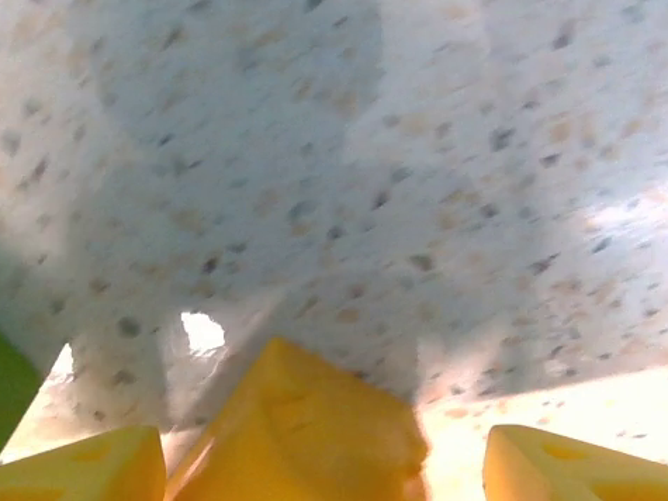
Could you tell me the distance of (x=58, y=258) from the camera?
8.5 centimetres

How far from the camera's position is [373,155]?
0.084 meters

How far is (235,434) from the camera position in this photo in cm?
8.9

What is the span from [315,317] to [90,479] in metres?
0.042

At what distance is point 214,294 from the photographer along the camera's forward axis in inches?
3.56

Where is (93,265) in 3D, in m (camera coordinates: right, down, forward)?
(-0.038, 0.002, 0.086)

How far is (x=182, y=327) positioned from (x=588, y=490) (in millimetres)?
64

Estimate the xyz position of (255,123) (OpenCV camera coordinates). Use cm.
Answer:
(-1.2, -1.9, 8.0)

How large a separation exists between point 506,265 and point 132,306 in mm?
63

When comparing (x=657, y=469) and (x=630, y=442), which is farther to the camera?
(x=630, y=442)

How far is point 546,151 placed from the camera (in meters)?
0.087

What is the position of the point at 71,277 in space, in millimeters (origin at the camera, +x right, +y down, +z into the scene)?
(-42, 4, 86)

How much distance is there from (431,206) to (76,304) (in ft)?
0.196

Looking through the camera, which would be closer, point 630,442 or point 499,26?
point 499,26

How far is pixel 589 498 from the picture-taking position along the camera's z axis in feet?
0.217

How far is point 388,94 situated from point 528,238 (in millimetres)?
34

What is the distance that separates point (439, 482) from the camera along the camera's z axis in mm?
112

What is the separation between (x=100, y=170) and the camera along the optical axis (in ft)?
0.264

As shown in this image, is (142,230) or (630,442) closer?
(142,230)

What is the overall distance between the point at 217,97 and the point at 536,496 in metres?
0.071

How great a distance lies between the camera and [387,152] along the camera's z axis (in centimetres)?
8.4
